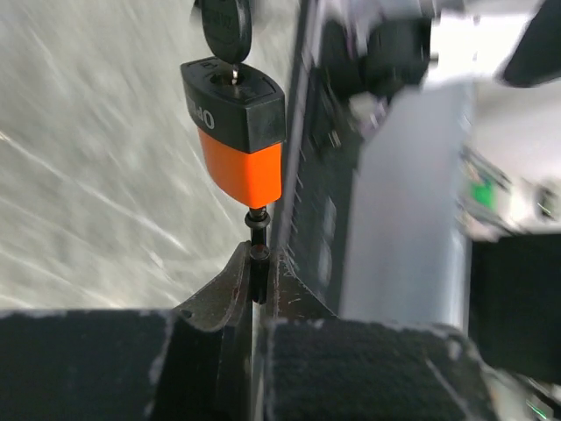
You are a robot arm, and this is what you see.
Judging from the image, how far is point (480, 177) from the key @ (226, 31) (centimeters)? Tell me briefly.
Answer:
Straight-line distance, point (480, 177) to the key @ (226, 31): 94.9 centimetres.
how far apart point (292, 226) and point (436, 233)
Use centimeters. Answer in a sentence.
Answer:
A string stretched from point (292, 226) to point (436, 233) would measure 41.7 centimetres.
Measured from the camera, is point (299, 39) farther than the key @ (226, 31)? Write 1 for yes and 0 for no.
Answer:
1
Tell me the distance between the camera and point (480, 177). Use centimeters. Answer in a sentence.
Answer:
Point (480, 177) appears at a camera distance of 87.7 centimetres.
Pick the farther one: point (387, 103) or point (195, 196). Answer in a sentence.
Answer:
In terms of distance to the camera, between point (387, 103) and point (195, 196) the larger belongs to point (387, 103).
